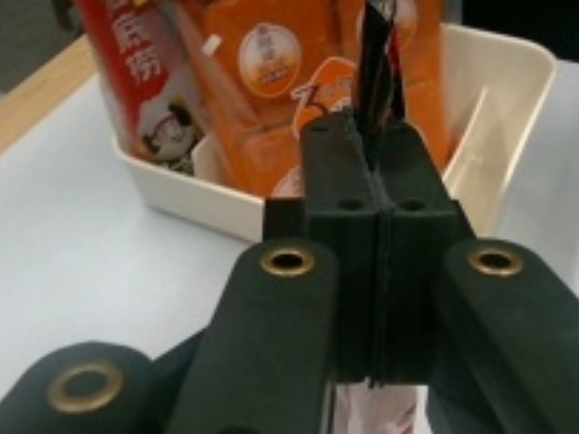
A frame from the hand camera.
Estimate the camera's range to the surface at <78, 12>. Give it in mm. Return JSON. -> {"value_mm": 298}
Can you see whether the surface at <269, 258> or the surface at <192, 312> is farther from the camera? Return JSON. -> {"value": "surface at <192, 312>"}
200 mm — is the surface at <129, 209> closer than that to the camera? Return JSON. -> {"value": false}
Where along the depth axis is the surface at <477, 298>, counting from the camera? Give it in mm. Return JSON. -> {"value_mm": 70}
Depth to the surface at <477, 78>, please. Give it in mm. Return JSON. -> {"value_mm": 369}
